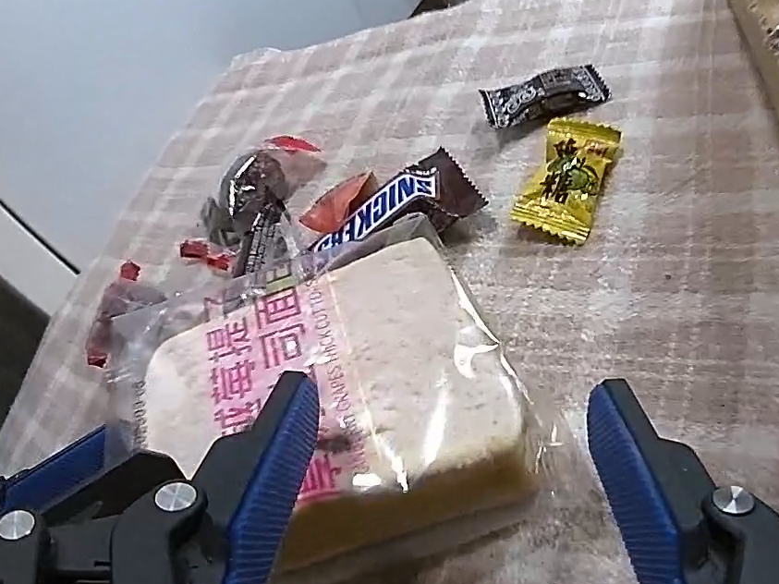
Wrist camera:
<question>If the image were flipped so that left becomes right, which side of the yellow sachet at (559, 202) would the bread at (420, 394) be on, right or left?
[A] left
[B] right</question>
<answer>B</answer>
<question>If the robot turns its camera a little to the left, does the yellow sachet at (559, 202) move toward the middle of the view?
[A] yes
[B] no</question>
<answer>B</answer>
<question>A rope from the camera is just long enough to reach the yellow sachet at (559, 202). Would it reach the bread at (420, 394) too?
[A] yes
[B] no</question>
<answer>A</answer>
